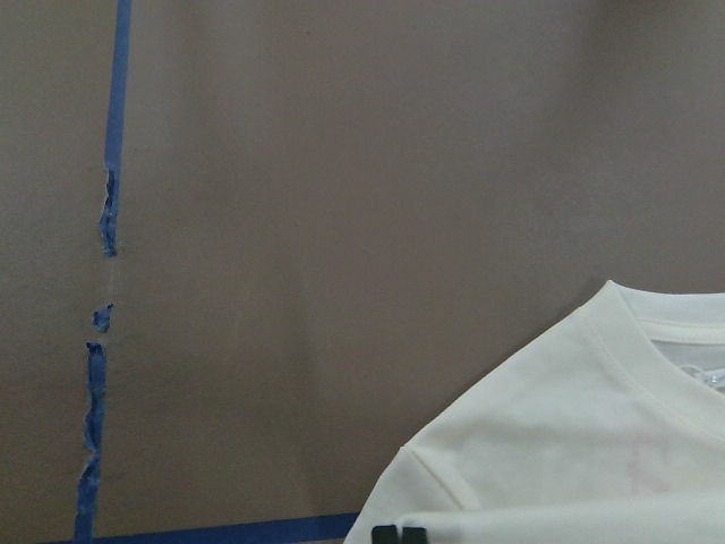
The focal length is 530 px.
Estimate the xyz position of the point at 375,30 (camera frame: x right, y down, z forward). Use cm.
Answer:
(0.8, -15.0, 32.2)

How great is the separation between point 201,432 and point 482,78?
0.803ft

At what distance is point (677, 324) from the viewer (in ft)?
0.821

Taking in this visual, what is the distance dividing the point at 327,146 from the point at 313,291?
85 mm

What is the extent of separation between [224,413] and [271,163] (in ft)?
0.444

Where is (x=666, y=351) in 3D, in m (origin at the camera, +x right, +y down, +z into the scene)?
(0.142, 0.036, 0.246)

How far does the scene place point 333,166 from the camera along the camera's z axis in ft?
0.954

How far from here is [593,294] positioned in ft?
0.851

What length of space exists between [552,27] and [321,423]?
0.872ft

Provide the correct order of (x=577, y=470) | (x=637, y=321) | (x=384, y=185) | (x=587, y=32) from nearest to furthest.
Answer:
1. (x=577, y=470)
2. (x=637, y=321)
3. (x=384, y=185)
4. (x=587, y=32)

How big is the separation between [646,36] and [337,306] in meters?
0.246

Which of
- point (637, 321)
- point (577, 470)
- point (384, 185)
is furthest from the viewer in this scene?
point (384, 185)

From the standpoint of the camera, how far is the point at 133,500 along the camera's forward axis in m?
0.237

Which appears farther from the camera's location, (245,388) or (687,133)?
(687,133)

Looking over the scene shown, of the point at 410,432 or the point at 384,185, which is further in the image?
the point at 384,185

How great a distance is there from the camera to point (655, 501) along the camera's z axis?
0.193 meters

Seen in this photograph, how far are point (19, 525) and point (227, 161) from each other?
202 millimetres

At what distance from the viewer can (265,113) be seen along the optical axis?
0.304m

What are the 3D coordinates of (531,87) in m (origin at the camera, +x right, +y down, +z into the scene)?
(0.097, -0.108, 0.303)

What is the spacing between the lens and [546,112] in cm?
29.6

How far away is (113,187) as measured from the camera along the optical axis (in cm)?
29.2

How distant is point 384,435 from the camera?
9.50 inches

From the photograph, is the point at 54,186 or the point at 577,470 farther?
the point at 54,186
